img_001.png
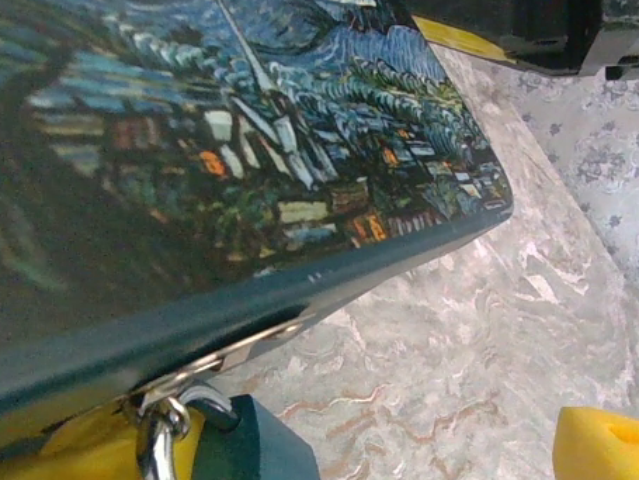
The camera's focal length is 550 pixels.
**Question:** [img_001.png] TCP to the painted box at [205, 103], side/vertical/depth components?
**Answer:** That's 18 millimeters left, 59 millimeters up and 13 millimeters back.

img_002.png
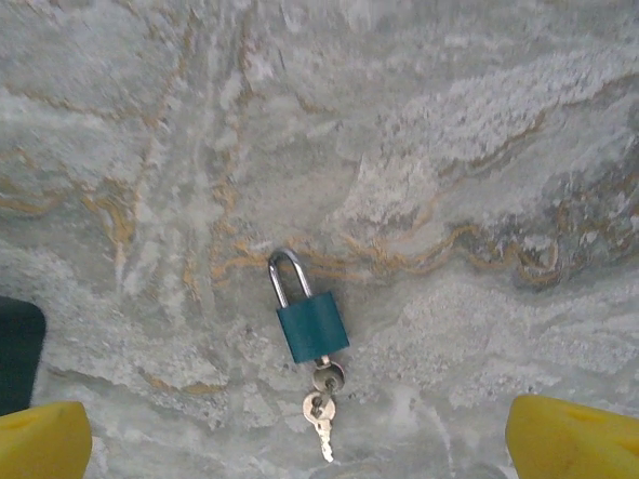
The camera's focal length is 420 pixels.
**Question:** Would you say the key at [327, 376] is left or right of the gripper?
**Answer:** Right!

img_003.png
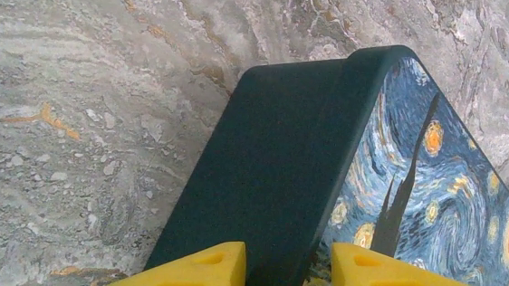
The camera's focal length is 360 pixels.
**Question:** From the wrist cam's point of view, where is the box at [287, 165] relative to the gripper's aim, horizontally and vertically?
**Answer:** 1 millimeter right and 16 millimeters up in the end effector's frame.

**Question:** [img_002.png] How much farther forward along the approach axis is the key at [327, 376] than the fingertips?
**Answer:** Roughly 72 millimeters.

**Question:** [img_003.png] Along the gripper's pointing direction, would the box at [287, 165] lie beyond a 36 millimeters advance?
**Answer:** No

